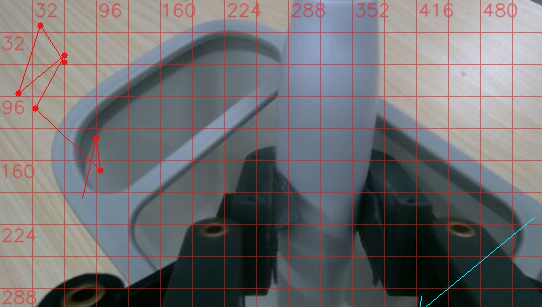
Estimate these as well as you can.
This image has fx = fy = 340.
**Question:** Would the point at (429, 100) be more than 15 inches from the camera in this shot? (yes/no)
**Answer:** No

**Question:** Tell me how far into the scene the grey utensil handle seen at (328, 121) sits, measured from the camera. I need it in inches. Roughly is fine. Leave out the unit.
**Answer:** 3

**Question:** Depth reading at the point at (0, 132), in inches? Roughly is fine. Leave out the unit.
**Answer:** 9

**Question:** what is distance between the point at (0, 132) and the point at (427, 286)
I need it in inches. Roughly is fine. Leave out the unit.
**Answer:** 11

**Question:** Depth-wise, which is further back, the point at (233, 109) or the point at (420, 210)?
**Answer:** point at (233, 109)

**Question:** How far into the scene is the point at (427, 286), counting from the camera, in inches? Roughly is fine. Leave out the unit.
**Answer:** 3

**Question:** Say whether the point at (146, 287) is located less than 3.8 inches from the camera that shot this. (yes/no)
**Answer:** Yes

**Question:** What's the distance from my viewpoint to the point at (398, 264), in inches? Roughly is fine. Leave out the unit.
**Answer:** 3

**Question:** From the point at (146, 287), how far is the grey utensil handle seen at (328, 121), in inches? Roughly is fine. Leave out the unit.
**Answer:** 2

